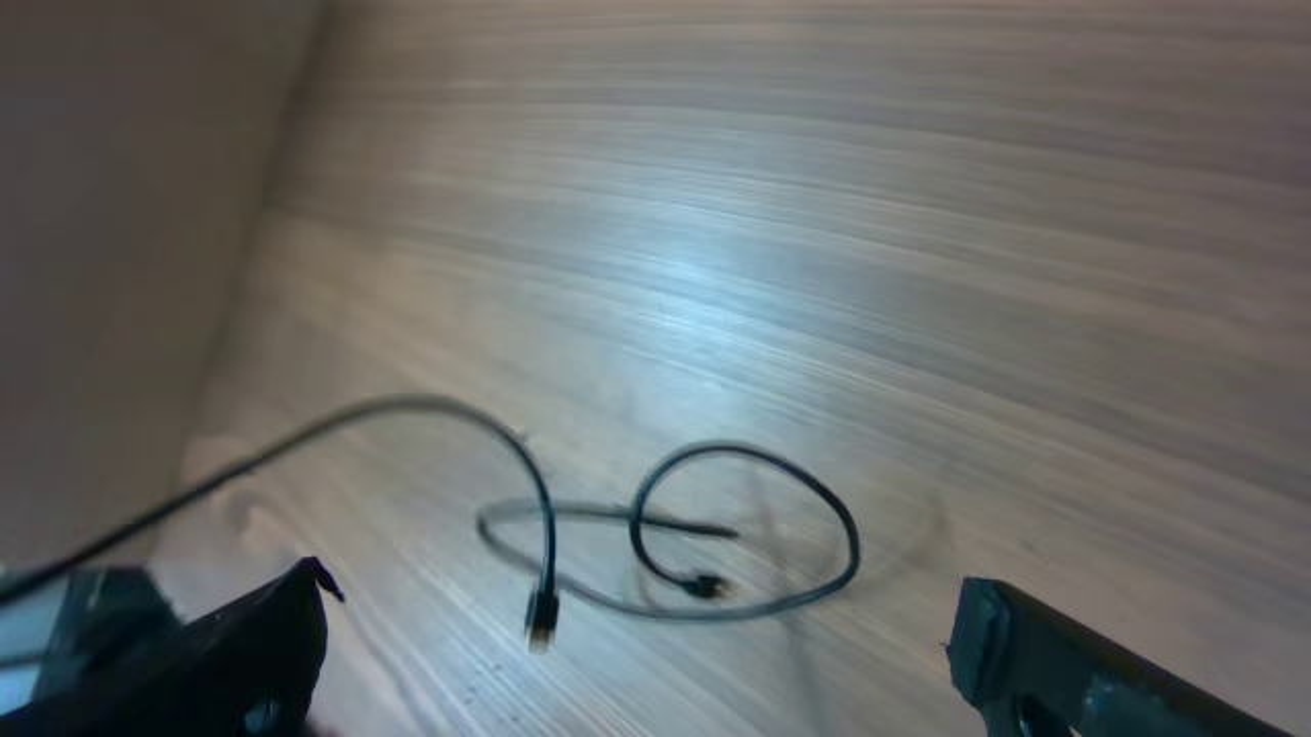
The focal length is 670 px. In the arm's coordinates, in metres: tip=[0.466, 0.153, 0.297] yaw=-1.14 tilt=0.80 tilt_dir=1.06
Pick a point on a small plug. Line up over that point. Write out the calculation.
Small plug: at (543, 604)
Going straight down, the gripper lands at: (949, 524)
Gap right in the image ≈ -0.287 m
Gap up in the image ≈ -0.067 m
Image right, in the arm's axes = (cos(yaw), sin(yaw)) = (cos(-1.14), sin(-1.14)) = (0.418, -0.909)
Image up, in the arm's axes = (-sin(yaw), cos(yaw)) = (0.909, 0.418)
Move = gap right · image right + gap up · image up = -0.287 · (0.418, -0.909) + (-0.067) · (0.909, 0.418) = (-0.181, 0.233) m
New position = tip + move = (0.466, 0.153) + (-0.181, 0.233) = (0.285, 0.386) m
Length of the move = √((-0.181)² + 0.233²) = 0.295 m
Lined up before moving (within 0.02 m)? 0.295 ≥ 0.02, so no
